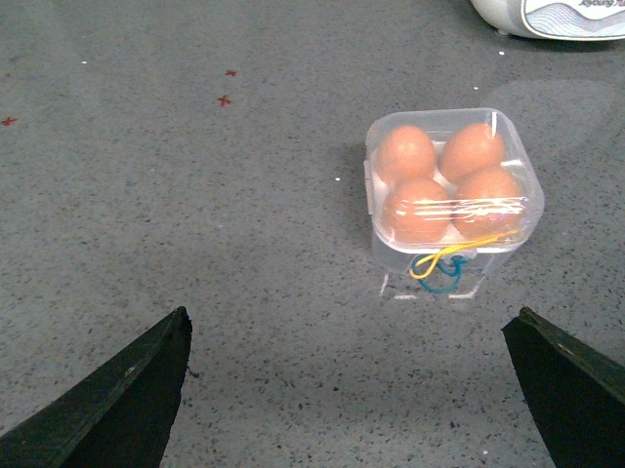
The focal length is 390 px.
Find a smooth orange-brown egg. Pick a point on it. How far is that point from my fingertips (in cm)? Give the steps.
Where the fingertips would meet: at (345, 321), depth ≈ 10.2 cm
Smooth orange-brown egg: at (474, 148), depth ≈ 25.4 cm
Forward = object depth - fingertip depth = 25.4 - 10.2 = 15.2 cm
Right of the fingertips ≈ 9.8 cm
Down from the fingertips ≈ -8.1 cm
Straight-line distance = sqrt(forward^2 + right^2 + down^2) = sqrt(15.2^2 + 9.8^2 + (-8.1)^2) = 19.8 cm
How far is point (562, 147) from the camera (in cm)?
33.2
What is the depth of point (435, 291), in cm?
25.3
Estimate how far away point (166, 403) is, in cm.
8.7
